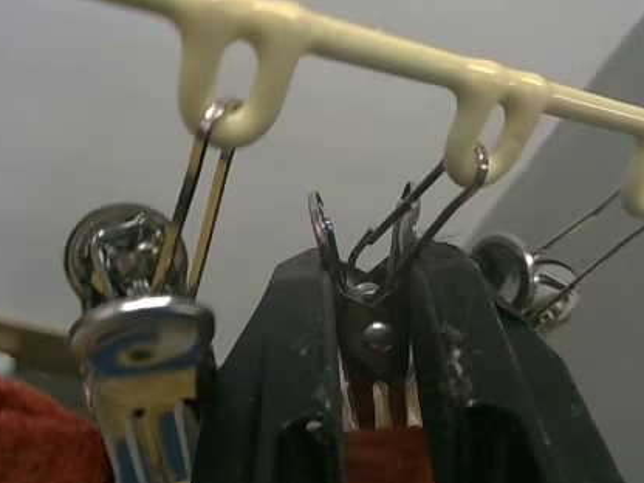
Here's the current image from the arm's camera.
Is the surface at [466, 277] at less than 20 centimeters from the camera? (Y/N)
Y.

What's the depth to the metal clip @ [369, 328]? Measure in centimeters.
9.3

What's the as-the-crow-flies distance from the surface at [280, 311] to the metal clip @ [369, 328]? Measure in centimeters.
1.9

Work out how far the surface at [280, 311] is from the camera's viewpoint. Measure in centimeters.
7.9

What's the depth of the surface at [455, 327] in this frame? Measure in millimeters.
73

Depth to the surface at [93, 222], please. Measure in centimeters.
9.6

